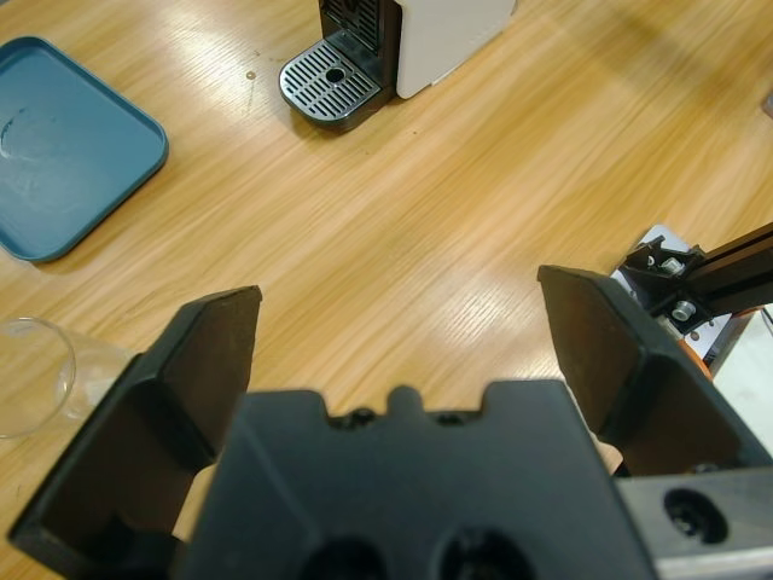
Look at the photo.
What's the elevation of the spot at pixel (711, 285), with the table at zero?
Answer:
approx. 6.5 cm
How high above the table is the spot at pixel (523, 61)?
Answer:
approx. 0.0 cm
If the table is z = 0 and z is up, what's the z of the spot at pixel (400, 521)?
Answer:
approx. 26.6 cm
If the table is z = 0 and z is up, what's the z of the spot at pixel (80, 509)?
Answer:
approx. 24.6 cm
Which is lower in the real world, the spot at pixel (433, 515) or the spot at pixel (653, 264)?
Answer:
the spot at pixel (653, 264)
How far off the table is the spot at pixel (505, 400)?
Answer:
approx. 25.7 cm
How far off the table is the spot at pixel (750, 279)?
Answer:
approx. 9.0 cm
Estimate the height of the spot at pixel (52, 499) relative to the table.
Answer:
approx. 25.1 cm
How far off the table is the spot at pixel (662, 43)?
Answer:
approx. 0.0 cm
